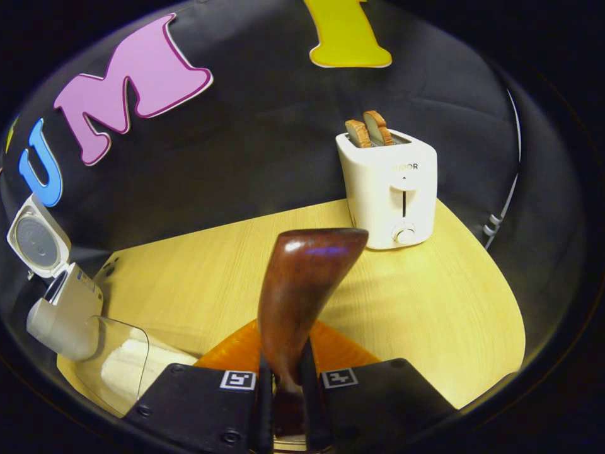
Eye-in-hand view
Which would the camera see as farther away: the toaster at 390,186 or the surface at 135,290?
the surface at 135,290

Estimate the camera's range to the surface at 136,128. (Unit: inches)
9.1 in

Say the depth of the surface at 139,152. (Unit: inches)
10.8 in

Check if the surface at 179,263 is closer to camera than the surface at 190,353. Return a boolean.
false

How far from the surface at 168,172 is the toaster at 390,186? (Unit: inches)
15.7 in

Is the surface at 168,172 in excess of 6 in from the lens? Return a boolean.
true

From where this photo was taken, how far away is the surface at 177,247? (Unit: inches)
18.1 in

